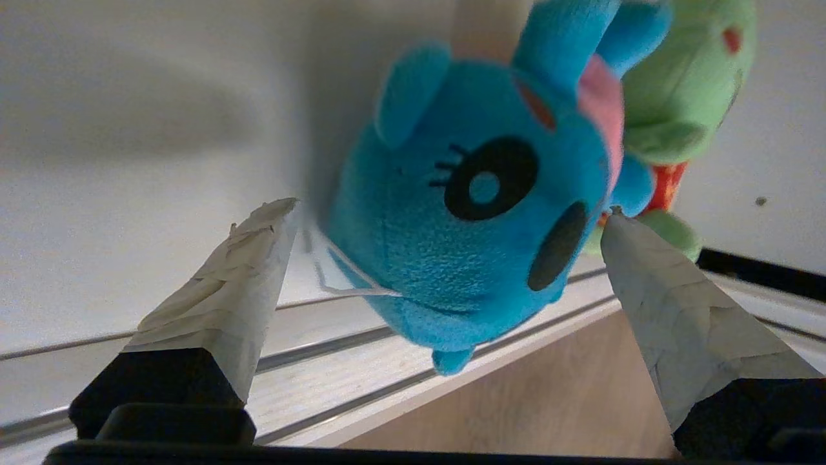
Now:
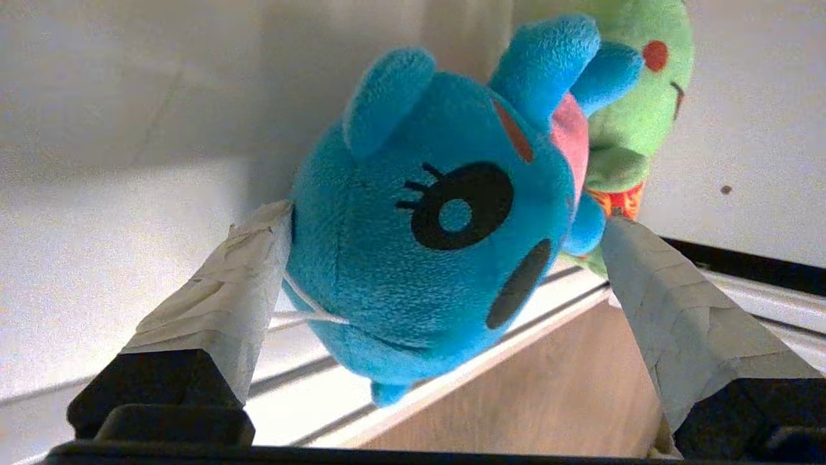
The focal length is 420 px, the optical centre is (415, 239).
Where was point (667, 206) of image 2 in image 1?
[699, 215]
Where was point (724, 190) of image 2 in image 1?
[759, 202]
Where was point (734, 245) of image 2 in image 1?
[766, 256]
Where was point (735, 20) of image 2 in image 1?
[779, 36]
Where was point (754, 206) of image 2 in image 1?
[788, 219]
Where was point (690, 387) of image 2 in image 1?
on the gripper
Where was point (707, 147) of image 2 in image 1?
[743, 159]
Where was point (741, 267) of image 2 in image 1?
[771, 278]
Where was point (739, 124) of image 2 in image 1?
[777, 138]
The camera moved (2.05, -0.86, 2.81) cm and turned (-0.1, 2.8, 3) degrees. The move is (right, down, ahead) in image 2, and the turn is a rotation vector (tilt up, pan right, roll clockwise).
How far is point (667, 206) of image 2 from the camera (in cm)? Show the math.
Same point in image 1: (699, 215)
Lens distortion: small
With the camera's turn undone = (699, 215) rotated by (0.1, -2.8, -3) degrees = (668, 201)
Disparity in y = 201 - 206 = -5 px, too small to triangulate
Estimated depth: about 52.5 cm
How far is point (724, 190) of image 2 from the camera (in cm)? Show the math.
Same point in image 1: (759, 202)
Lens distortion: small
With the camera's turn undone = (759, 202) rotated by (0.1, -2.8, -3) degrees = (724, 186)
Disparity in y = 186 - 190 = -4 px, too small to triangulate
Estimated depth: about 48.4 cm
